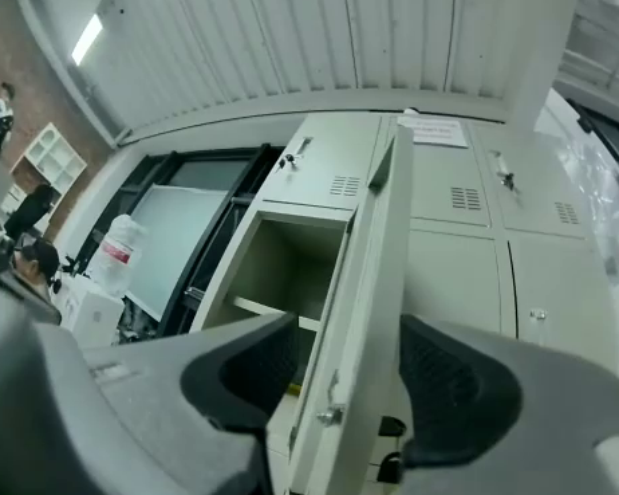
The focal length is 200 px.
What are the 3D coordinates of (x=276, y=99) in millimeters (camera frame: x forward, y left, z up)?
(1666, 370, 1405)

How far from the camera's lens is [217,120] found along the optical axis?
1901 millimetres

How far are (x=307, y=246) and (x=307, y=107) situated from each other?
1421mm

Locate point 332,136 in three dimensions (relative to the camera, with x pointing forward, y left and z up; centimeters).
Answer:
(58.4, -6.7, 35.5)

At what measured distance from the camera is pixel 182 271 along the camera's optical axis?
142.0 cm

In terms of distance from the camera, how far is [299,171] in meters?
0.55

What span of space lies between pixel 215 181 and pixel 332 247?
2.02 m

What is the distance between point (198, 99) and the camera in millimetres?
1986

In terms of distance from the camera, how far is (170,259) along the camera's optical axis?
1692mm

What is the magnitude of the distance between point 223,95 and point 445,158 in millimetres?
2436

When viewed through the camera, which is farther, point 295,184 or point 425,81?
point 425,81

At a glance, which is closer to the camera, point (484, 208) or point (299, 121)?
point (484, 208)

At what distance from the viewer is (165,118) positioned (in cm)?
247.3

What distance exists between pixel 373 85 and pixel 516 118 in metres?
1.18

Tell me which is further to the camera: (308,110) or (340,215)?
(308,110)

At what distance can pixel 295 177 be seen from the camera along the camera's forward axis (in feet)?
1.76

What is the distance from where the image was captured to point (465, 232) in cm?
33.5
